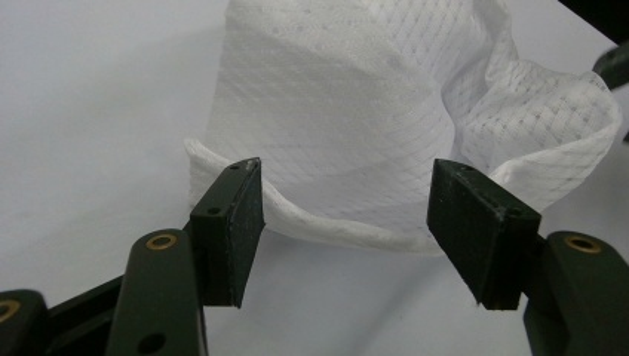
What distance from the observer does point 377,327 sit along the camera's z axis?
0.151 m

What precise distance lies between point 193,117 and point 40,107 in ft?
0.221

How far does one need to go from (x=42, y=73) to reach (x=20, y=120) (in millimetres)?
29

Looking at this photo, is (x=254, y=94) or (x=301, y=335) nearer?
(x=301, y=335)

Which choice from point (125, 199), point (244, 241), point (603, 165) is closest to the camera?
point (244, 241)

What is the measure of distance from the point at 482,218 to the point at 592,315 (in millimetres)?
28

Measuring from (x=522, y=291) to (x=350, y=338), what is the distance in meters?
0.092

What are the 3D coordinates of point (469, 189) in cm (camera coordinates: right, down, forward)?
(4.0, 0.3, 8.2)

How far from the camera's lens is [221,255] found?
2.85 inches

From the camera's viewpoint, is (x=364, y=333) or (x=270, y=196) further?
(x=364, y=333)

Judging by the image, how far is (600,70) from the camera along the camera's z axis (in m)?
0.160

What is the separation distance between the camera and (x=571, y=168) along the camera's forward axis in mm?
129

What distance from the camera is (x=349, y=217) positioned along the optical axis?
17.5 cm

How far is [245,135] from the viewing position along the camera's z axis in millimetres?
177

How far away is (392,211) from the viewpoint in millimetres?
183

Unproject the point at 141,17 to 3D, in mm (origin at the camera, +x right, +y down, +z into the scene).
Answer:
(-104, -97, 192)

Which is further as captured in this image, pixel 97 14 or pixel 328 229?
pixel 97 14

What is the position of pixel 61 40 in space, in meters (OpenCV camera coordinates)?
(-0.133, -0.073, 0.168)

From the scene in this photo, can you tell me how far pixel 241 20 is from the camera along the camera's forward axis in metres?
0.192

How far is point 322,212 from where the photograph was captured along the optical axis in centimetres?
17.2

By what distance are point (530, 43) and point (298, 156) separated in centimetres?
29.2

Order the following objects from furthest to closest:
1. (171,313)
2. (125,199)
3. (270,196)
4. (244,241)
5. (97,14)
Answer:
(97,14) → (125,199) → (270,196) → (244,241) → (171,313)

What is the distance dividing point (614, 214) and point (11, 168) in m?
0.373
